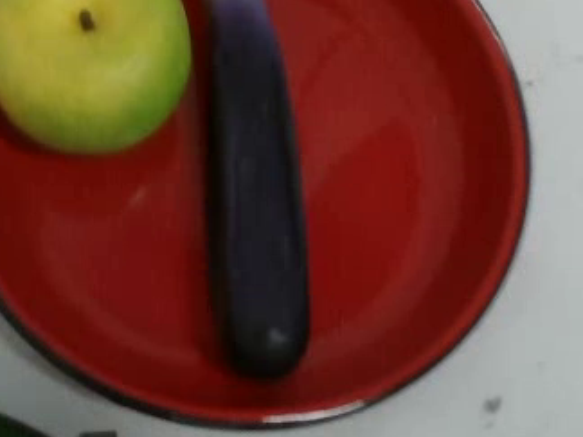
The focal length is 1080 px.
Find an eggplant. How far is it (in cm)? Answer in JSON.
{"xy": [258, 232], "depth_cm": 42.2}
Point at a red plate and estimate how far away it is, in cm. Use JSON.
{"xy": [85, 247], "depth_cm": 45.4}
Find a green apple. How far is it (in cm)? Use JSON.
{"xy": [85, 44], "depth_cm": 41.1}
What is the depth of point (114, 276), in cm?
45.3
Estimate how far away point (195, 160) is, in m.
0.468
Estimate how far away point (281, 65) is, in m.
0.449
